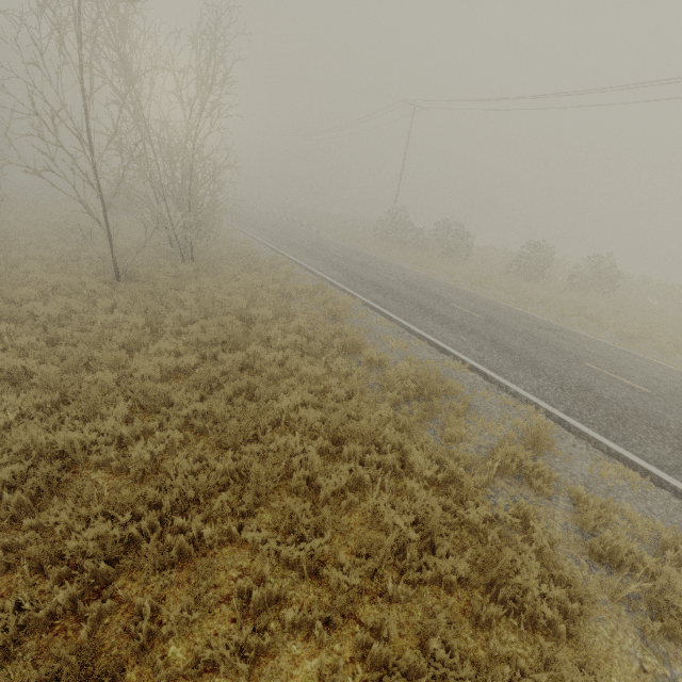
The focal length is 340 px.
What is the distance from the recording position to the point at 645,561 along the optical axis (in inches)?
175

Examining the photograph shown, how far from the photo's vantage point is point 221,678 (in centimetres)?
340

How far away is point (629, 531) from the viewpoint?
17.6ft

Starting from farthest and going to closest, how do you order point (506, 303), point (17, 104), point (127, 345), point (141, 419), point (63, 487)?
point (17, 104) → point (506, 303) → point (127, 345) → point (141, 419) → point (63, 487)

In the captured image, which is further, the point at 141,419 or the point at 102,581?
the point at 141,419

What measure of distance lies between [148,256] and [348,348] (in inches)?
543

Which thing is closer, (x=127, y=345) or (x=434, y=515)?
(x=434, y=515)

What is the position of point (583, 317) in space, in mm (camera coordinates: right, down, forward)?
(11908, -1178, 16750)

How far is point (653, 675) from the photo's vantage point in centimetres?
376

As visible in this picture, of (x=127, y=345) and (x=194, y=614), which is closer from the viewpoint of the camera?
(x=194, y=614)

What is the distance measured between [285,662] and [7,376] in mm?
7756

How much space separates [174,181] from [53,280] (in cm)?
673

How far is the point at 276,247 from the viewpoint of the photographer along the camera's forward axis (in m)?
24.0

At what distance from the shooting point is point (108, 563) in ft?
13.6

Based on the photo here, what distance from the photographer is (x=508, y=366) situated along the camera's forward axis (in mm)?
10102

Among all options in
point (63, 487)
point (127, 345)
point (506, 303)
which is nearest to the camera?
point (63, 487)

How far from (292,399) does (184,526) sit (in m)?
2.95

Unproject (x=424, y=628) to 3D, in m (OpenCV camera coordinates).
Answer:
(0.98, 3.38, 4.01)

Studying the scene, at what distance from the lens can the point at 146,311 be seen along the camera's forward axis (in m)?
10.8

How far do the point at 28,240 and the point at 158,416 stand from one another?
17.3m

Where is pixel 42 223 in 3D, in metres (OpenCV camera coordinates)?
(-18.27, -7.20, 20.84)
